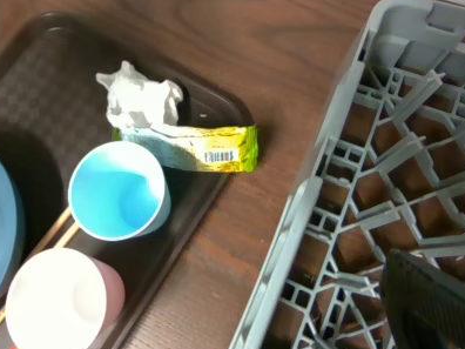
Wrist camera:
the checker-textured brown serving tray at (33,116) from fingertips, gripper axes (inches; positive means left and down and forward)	(6.8, 3.0, 12.8)
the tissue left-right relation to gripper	left
